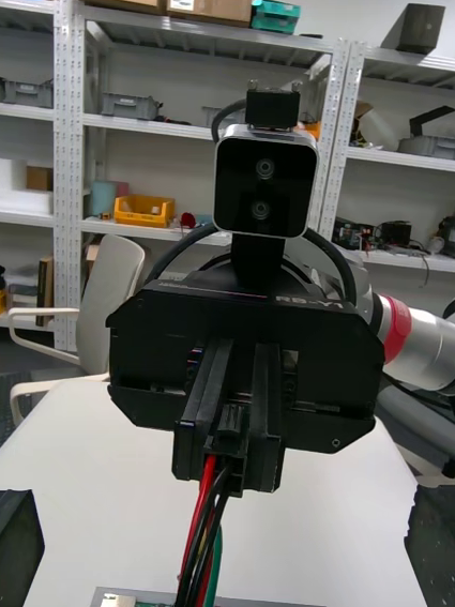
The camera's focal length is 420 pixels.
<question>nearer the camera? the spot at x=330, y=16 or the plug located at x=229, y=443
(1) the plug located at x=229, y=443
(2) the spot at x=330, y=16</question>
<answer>(1)</answer>
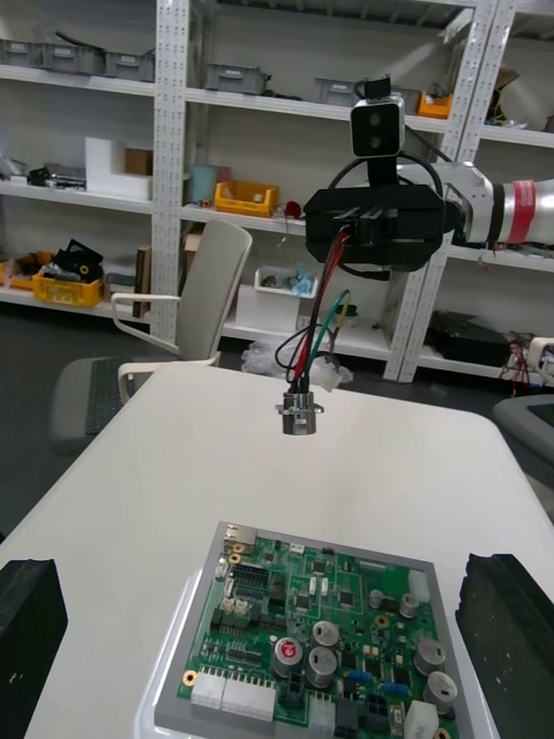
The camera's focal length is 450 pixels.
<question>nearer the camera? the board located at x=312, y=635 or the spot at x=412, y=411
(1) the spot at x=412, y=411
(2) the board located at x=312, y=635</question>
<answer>(2)</answer>
